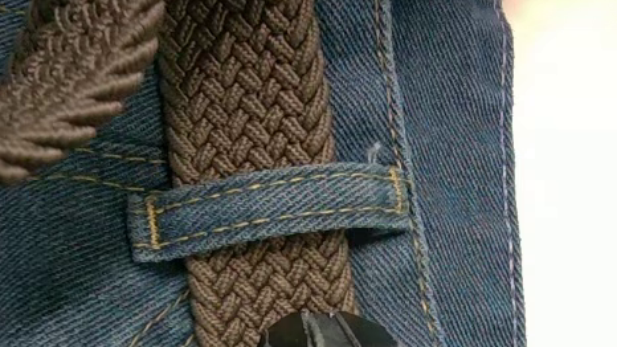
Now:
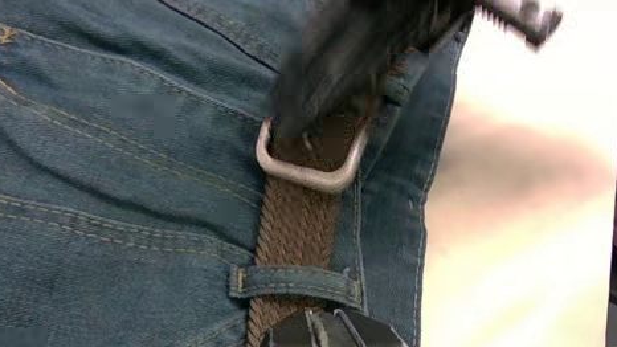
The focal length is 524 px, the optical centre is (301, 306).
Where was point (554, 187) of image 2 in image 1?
out of view
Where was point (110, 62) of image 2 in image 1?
out of view
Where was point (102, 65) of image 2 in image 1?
out of view
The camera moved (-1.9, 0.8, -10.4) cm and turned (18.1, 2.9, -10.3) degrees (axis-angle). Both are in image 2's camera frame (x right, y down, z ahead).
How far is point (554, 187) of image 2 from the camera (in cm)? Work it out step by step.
In image 1: out of view, so can't triangulate
Depth ≈ 32.3 cm
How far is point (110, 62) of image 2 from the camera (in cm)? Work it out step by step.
In image 1: out of view, so can't triangulate
Depth ≈ 20.8 cm
